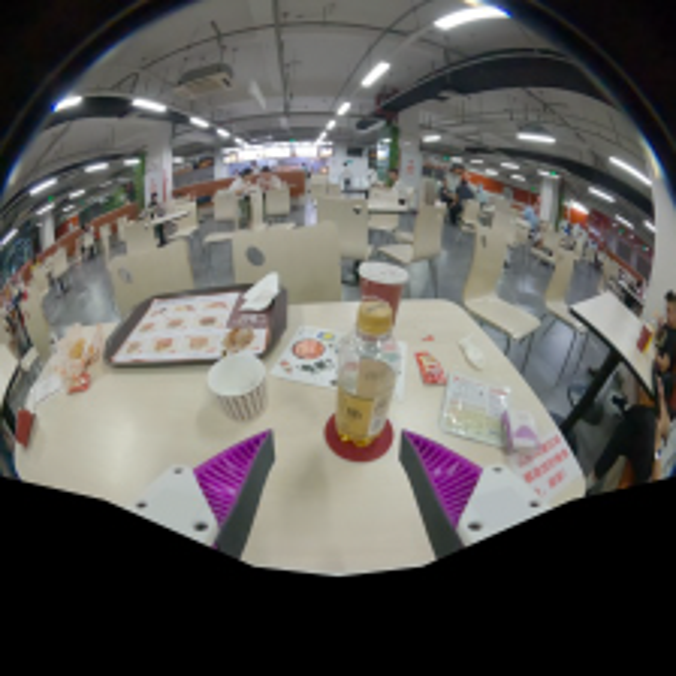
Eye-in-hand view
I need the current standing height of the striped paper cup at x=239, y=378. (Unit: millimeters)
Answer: 57
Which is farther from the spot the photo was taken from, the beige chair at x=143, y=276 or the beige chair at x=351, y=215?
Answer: beige chair at x=351, y=215
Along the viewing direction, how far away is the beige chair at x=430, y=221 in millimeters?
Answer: 1729
